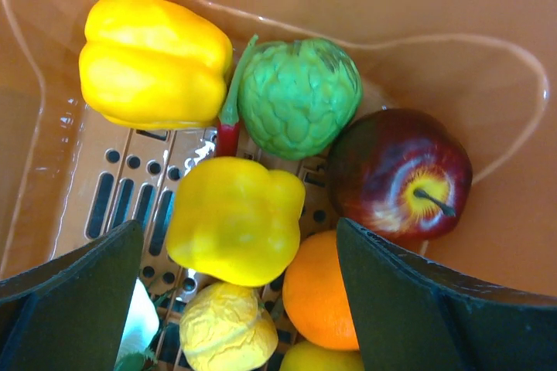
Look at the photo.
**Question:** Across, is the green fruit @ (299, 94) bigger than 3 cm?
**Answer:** yes

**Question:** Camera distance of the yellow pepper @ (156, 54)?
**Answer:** The camera is 17.5 cm from the yellow pepper @ (156, 54).

